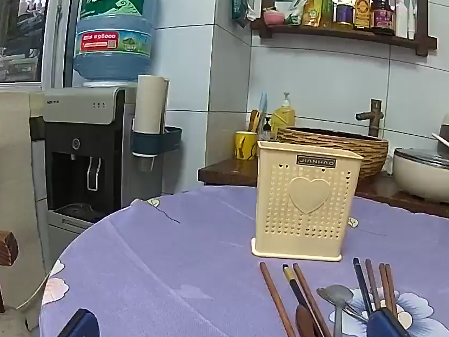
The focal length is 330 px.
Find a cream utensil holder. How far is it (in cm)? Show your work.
Position in the image: (307, 206)
Endpoints: (257, 198), (350, 204)
Size in the image = sqrt((350 - 257)^2 + (204 - 198)^2) = 93 px
Real size: about 12.9 cm
Depth = focal length * real size / size in the image = 330 * 12.9 / 93 = 45.8 cm
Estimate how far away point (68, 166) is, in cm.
97.2
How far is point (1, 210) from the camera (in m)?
0.852
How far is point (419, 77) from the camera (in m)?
1.110
